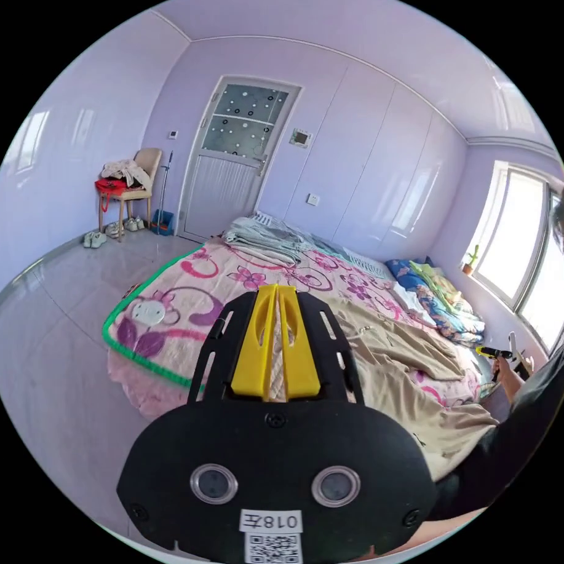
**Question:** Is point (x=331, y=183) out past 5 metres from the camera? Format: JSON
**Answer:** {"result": false}

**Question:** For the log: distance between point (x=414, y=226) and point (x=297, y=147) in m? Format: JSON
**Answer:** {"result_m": 2.40}

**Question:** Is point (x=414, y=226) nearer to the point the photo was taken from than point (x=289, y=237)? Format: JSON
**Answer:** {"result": false}

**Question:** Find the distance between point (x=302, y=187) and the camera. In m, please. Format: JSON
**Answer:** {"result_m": 2.42}

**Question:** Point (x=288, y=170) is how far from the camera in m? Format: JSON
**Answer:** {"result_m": 2.30}

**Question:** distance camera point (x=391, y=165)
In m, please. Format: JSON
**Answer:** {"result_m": 2.08}

